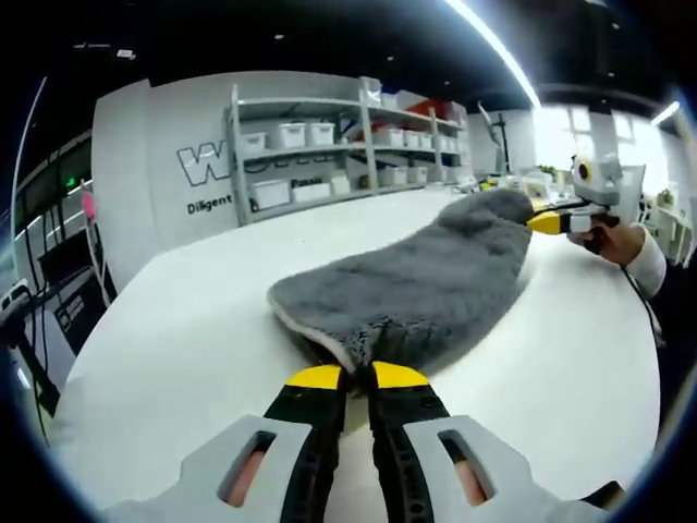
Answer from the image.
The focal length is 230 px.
- less depth (the spot at pixel (432, 146) vs the spot at pixel (290, 76)): The spot at pixel (290, 76)
- depth of the spot at pixel (376, 110): 8.4 feet
- the spot at pixel (301, 121) range from camera: 8.2 feet
- greater camera distance (the spot at pixel (469, 405), the spot at pixel (211, 328)): The spot at pixel (211, 328)
- distance between the spot at pixel (432, 146) and the spot at pixel (469, 405): 13.1 feet
- Distance (the spot at pixel (301, 121), the spot at pixel (376, 110)): 3.2 feet
- sensor-to-spot at pixel (236, 156) distance: 5.6 feet
